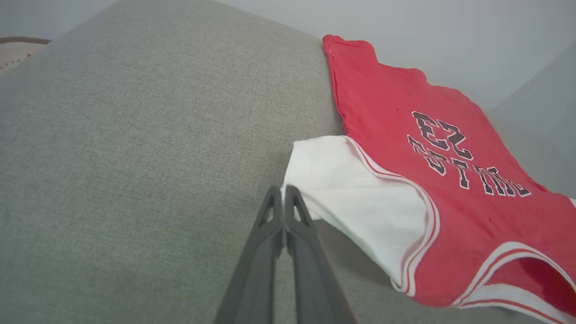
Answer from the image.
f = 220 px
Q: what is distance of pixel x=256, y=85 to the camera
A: 27 cm.
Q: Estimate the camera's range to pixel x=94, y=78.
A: 23 cm.
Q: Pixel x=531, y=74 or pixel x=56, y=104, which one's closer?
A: Pixel x=56, y=104.
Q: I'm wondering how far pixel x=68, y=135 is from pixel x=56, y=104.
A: 4 cm.
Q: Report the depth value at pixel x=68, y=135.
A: 19 cm.
